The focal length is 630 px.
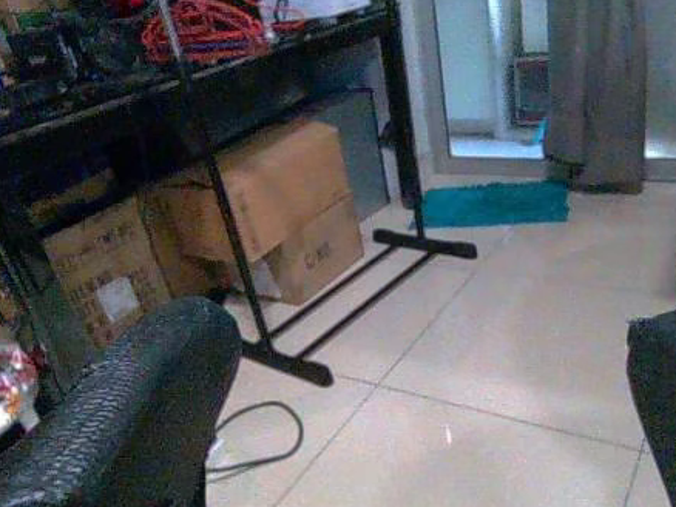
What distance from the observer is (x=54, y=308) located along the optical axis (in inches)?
45.96

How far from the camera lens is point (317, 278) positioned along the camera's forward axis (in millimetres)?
1739

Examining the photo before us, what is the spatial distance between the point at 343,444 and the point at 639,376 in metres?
1.194

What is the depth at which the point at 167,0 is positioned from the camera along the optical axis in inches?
49.58

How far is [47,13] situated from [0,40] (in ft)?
0.532

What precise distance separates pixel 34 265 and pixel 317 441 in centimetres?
60.6

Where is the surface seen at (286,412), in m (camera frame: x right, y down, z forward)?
(-0.107, 0.338, 1.348)

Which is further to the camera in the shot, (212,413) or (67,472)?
(212,413)

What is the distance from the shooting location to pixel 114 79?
1.327 metres

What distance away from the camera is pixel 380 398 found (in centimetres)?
132.9

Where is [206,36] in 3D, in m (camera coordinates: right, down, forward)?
(-0.249, -0.416, 1.263)

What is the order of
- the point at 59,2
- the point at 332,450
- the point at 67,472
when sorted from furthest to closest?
1. the point at 59,2
2. the point at 332,450
3. the point at 67,472

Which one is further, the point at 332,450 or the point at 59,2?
the point at 59,2

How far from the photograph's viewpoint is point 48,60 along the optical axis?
1402 millimetres

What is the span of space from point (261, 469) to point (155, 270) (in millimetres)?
649

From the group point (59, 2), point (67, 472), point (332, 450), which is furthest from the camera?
point (59, 2)

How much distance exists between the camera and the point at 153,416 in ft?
0.234

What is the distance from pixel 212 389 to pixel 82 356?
4.062 ft

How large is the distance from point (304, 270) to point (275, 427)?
1.630ft

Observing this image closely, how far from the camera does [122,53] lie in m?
1.383

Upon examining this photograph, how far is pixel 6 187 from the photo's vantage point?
42.61 inches

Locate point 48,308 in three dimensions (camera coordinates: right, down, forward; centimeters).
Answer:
(-50.8, 9.9, 115.9)

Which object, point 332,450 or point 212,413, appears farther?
point 332,450
